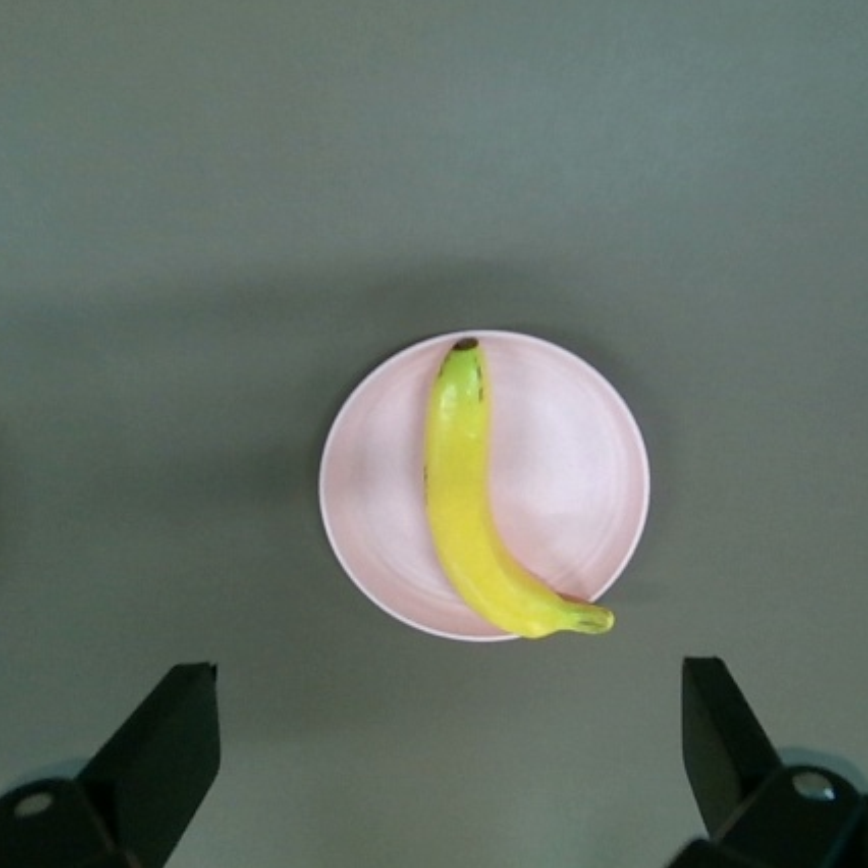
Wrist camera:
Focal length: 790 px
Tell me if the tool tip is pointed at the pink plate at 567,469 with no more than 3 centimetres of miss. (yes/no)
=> no
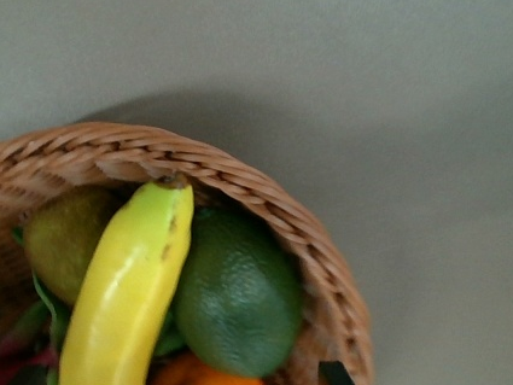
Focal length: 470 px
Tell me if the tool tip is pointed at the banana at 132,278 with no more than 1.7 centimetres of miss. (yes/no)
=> no
